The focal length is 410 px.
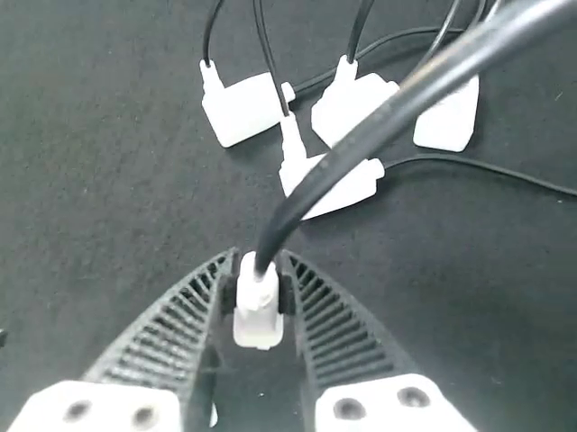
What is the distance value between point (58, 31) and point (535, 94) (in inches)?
13.66

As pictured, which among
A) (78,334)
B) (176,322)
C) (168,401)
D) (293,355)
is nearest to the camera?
(168,401)

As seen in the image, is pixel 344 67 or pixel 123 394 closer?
pixel 123 394

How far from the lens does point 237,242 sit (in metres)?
0.237

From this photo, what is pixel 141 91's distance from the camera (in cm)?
29.0

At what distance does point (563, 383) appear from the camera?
187 millimetres

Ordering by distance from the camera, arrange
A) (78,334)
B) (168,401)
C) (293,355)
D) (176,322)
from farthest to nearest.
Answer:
1. (78,334)
2. (293,355)
3. (176,322)
4. (168,401)

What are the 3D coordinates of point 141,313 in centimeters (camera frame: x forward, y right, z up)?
(23.1, -8.0, -5.8)

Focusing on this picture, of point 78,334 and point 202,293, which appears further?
point 78,334

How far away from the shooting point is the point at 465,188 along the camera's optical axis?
0.227 m

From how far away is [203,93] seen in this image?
0.920ft

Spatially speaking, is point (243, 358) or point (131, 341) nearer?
point (131, 341)

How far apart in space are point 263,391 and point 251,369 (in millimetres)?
12

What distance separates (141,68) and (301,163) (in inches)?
6.25

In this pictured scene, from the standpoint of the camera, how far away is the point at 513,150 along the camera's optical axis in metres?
0.231

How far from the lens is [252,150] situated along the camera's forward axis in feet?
0.845

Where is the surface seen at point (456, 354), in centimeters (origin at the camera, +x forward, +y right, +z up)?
(19.8, 8.3, -7.0)

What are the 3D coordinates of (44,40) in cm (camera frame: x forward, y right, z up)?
(32.6, -18.9, 13.4)

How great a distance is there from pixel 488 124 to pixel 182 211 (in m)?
0.188

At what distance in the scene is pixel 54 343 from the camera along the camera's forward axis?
23.2 centimetres

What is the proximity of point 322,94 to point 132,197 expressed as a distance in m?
0.138

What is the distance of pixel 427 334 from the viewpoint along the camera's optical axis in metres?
0.203

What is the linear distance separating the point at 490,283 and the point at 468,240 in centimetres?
2.4
